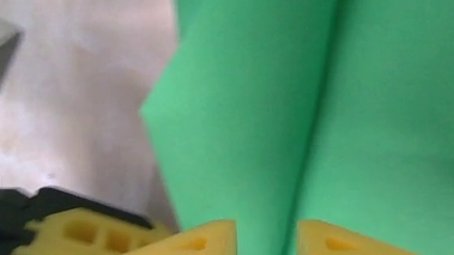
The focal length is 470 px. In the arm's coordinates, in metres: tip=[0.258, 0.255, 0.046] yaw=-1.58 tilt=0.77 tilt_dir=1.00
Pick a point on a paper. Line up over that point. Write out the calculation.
Paper: at (361, 71)
Where the gripper would land: (358, 192)
Offset right in the picture ~ 0.002 m
Offset up in the picture ~ 0.032 m
Picture right, in the arm's axes = (cos(yaw), sin(yaw)) = (cos(-1.58), sin(-1.58)) = (-0.009, -1.000)
Picture up, in the arm's axes = (-sin(yaw), cos(yaw)) = (1.000, -0.009)
Move = offset right * picture right + offset up * picture up = 0.002 * (-0.009, -1.000) + 0.032 * (1.000, -0.009) = (0.032, -0.002) m
New position = tip + move = (0.258, 0.255) + (0.032, -0.002) = (0.290, 0.253) m
Length of the move = sqrt(0.032**2 + (-0.002)**2) = 0.032 m
Lined up before the move (within 0.02 m)? 0.032 >= 0.02, so no
